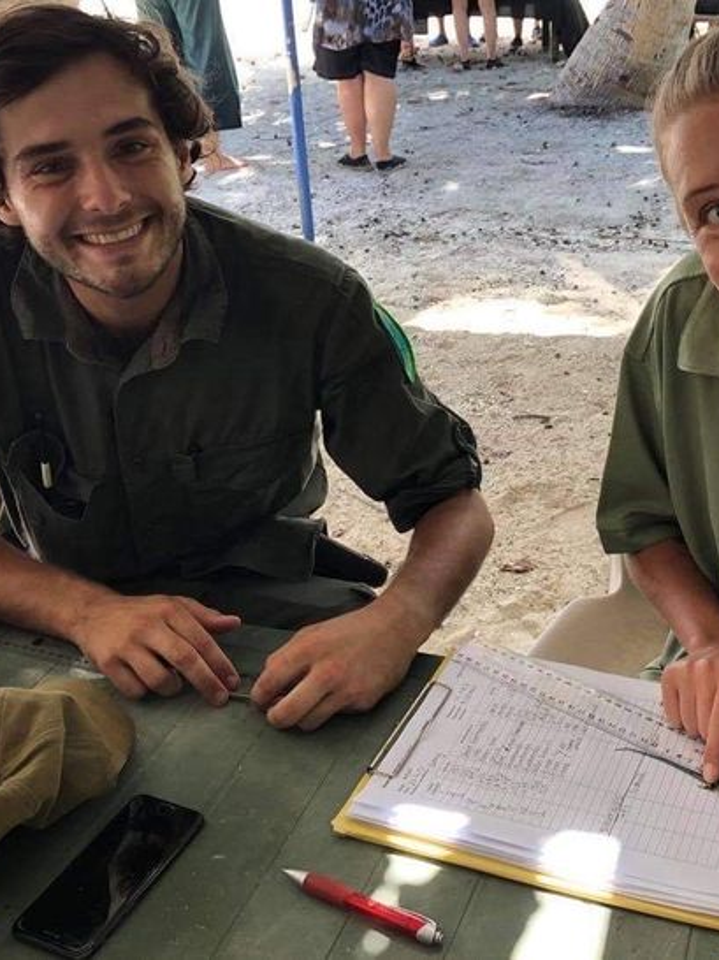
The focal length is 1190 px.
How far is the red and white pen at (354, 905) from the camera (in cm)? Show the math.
Opposite edges: (283, 870), (443, 938)
True size parallel to the image plane ~ 15.5 cm
Size in pixels = sqrt((443 - 283)**2 + (938 - 870)**2) = 174 px
Depth = focal length * true size / size in pixels = 1190 * 15.5 / 174 = 106.0 cm
